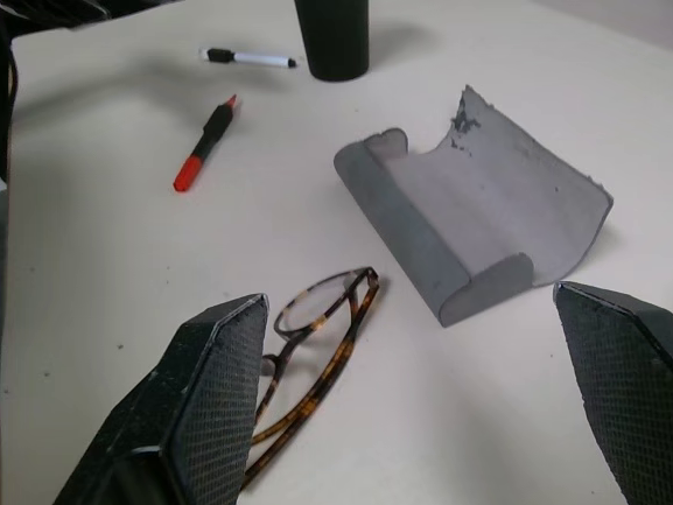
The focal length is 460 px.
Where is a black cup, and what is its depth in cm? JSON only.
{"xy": [334, 26], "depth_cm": 38.7}
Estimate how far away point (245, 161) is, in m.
0.35
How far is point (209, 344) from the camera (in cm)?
7.1
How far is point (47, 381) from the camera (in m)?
0.23
